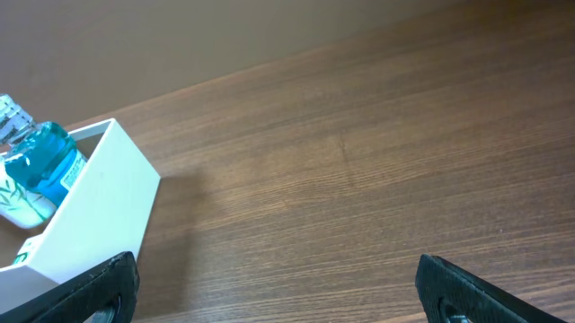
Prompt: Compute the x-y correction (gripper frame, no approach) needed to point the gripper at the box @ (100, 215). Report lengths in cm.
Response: left 17.3 cm, then down 8.8 cm

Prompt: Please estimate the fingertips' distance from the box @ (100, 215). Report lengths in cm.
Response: 24.7 cm

